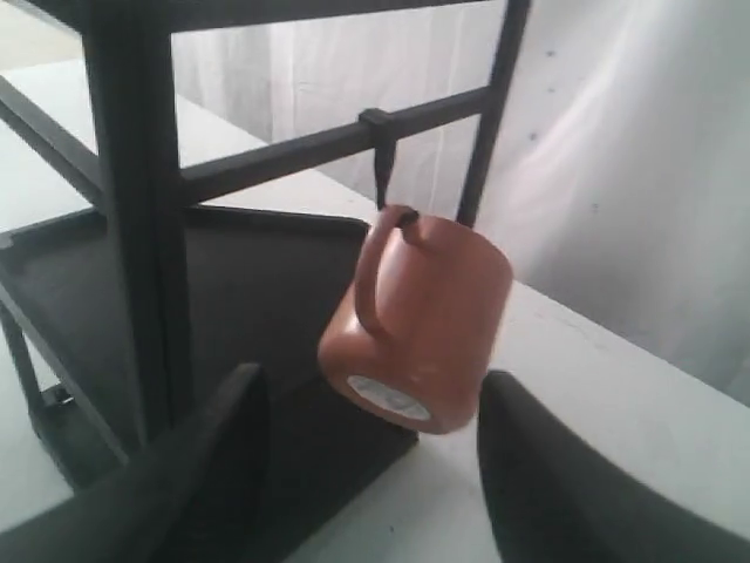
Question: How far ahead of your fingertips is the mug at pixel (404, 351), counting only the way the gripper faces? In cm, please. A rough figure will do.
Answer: Something like 15 centimeters.

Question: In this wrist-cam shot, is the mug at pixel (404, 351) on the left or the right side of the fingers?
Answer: The mug at pixel (404, 351)? right.

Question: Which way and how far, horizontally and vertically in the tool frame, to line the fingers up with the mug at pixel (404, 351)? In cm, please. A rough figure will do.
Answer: It's 2 centimeters right and 7 centimeters down.

